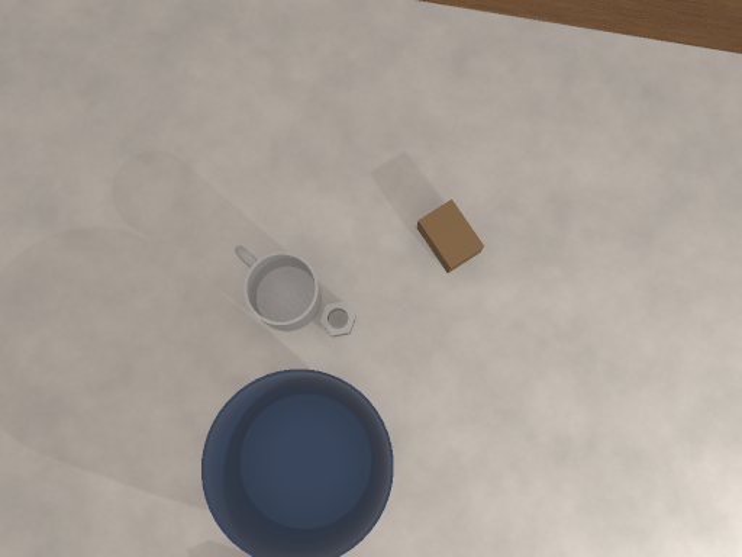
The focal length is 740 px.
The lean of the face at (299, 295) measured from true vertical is 90°.
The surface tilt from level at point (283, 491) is 0°.
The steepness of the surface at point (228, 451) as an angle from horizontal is 73°.
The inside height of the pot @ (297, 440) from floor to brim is 0.08m.
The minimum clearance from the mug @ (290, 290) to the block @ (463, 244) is 0.12m.
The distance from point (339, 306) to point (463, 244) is 0.14m.
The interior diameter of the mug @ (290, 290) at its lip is 0.07m.
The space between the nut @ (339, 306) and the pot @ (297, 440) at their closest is 0.05m.
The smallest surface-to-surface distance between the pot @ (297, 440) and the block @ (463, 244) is 0.16m.
